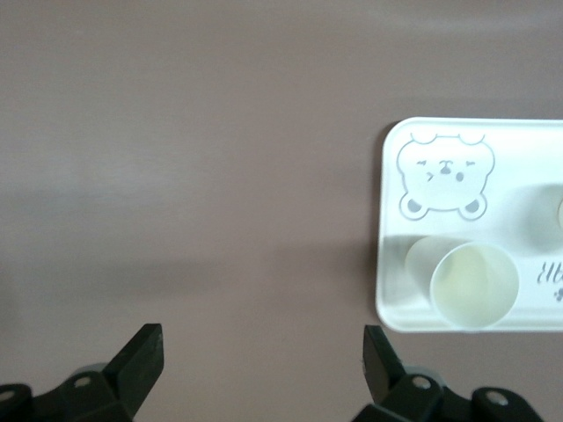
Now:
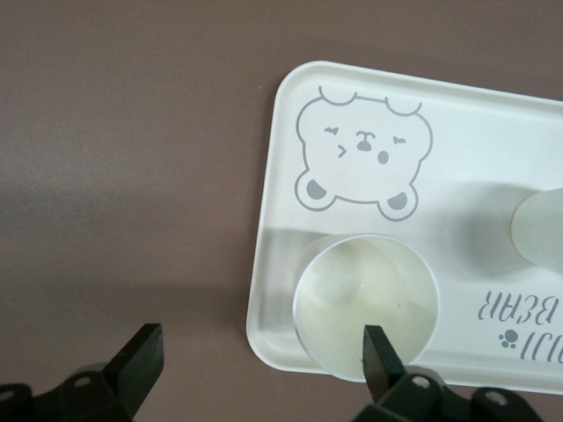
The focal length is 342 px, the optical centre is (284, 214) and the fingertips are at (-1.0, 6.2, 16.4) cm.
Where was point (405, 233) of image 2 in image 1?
[480, 228]
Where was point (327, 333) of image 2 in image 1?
[443, 301]
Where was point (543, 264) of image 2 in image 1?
out of view
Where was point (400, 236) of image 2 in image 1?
[476, 231]
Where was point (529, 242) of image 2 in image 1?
out of view
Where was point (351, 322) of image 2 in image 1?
[452, 293]
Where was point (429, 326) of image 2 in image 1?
[514, 294]
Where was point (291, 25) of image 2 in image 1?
[388, 90]
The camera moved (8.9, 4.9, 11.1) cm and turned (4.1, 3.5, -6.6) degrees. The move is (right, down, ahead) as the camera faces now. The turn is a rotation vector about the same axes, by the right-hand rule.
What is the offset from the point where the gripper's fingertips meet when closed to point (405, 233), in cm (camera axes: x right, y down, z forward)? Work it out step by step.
Same point in image 1: (480, 228)
Lens distortion: small
Without the rotation = (480, 228) rotated by (-4.1, -3.5, 6.6) degrees = (450, 273)
Parallax in x = 450 - 405 = 45 px
Pixels from centre = 450 - 284 = 166 px
Depth = (focal length * move right - pixels from centre * move ahead) / parallax = (342 * 8.9 - 166 * 11.1) / 45 = (3043.8 - 1842.6) / 45 = 1201.2 / 45 = 26.7 cm
Right of the camera = (x - centre x) * depth / focal length = (405 - 284) * 26.7 / 342 = 9.4 cm
Down from the camera = (y - centre y) * depth / focal length = (233 - 214) * 26.7 / 342 = 1.5 cm
From the fingertips = (right, down, depth) - fingertips = (9.4, 1.5, 26.7) - (-1.0, 6.2, 16.4) = (10.4, -4.7, 10.3) cm
Between the fingers? no
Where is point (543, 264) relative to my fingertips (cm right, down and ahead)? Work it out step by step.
Same point in image 1: out of view, so can't triangulate
Depth by eye ~ 24.3 cm
Right of the camera ~ 18.6 cm
Down from the camera ~ 3.6 cm
From the fingertips = (right, down, depth) - fingertips = (18.6, 3.6, 24.3) - (-1.0, 6.2, 16.4) = (19.6, -2.6, 7.9) cm
Between the fingers? no
